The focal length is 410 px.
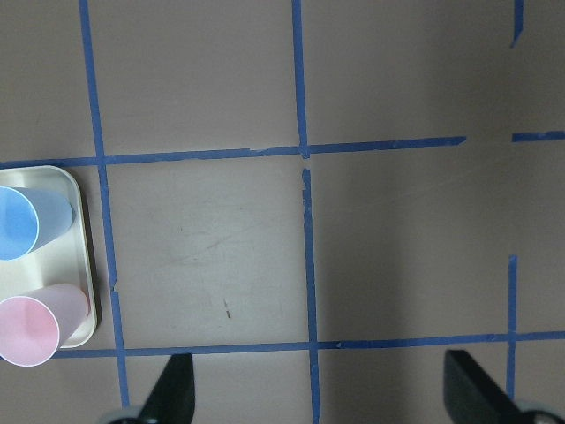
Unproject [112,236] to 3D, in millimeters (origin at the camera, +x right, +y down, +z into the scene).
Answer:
(-209, 30, 491)

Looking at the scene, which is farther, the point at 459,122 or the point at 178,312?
the point at 178,312

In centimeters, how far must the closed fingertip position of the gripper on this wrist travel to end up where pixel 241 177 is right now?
33.9

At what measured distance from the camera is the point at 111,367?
1.681 feet

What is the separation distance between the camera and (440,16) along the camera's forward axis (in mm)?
450

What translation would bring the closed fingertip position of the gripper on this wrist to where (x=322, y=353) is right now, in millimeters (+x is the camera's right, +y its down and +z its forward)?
(33, 117, 342)

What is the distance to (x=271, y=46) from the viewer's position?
45.8 cm

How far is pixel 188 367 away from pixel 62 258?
42.9 centimetres

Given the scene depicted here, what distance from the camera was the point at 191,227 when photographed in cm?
48.7

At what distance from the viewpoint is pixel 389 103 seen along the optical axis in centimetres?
46.3

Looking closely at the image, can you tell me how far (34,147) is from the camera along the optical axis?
48.0 cm

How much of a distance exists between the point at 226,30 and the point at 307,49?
9.4cm

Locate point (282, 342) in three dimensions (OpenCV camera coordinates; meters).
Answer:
(-0.004, 0.161, 0.502)

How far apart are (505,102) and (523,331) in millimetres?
274

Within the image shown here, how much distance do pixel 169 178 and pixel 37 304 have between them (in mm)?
218

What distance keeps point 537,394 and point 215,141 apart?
0.500 m

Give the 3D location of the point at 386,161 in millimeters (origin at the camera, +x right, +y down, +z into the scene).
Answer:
(115, -58, 471)

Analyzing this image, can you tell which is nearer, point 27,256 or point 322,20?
point 322,20

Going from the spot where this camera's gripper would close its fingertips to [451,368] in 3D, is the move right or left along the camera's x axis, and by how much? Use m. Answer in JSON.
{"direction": "right", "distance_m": 0.044}

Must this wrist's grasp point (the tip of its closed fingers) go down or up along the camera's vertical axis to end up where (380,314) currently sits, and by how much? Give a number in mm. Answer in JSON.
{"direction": "down", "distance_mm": 67}

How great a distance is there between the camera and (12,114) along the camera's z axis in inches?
18.72

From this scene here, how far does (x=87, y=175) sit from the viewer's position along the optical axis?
482 millimetres

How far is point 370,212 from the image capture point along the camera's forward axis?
1.573ft

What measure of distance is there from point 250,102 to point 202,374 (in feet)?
1.107

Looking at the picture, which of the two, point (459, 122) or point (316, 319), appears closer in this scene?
point (459, 122)
